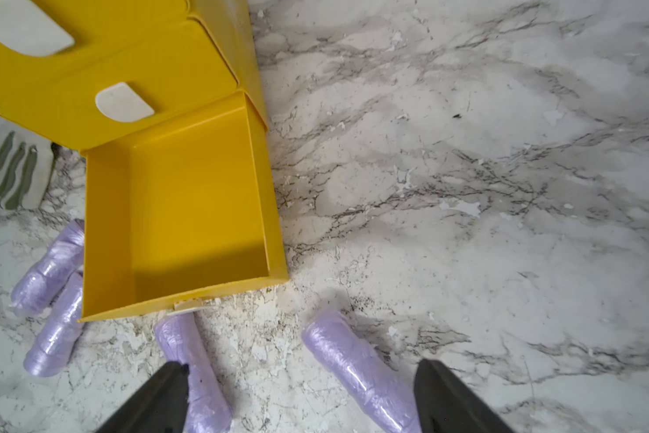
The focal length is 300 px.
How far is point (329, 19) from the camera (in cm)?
35.5
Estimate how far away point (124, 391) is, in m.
0.305
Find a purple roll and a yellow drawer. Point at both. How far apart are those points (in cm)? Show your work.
Purple roll: at (383, 396), depth ≈ 21.4 cm
Yellow drawer: at (176, 72), depth ≈ 23.3 cm
Gap in the image plane ≈ 27.7 cm
Depth gap = 23.3 - 21.4 = 1.9 cm
Distance = √(gap in the image plane² + depth gap²) = √(27.7² + 1.9²) = 27.8 cm
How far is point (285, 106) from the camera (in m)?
0.339
